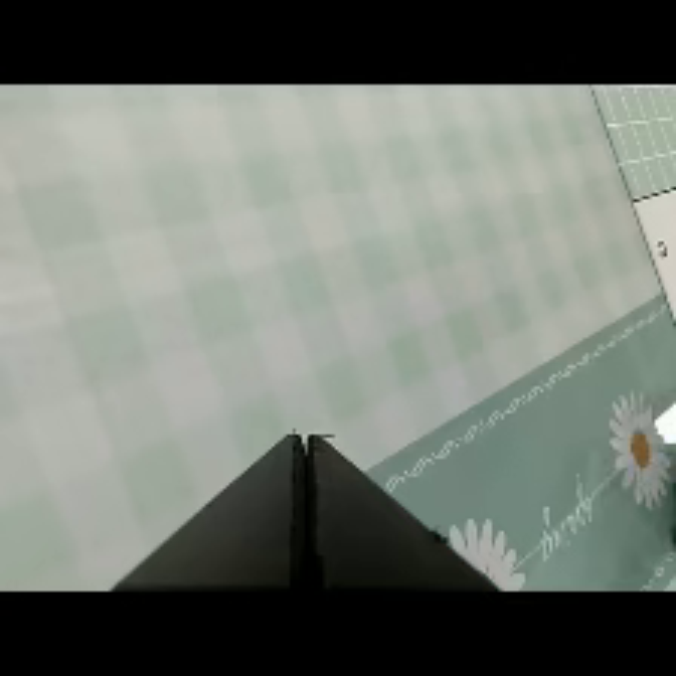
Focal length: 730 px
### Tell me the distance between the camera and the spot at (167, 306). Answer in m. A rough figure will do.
0.43

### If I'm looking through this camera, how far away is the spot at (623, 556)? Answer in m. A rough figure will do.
0.70

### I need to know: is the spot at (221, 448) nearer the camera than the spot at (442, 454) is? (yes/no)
Yes

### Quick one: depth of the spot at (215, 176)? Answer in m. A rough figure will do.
0.48

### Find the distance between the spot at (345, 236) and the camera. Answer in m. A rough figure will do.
0.55

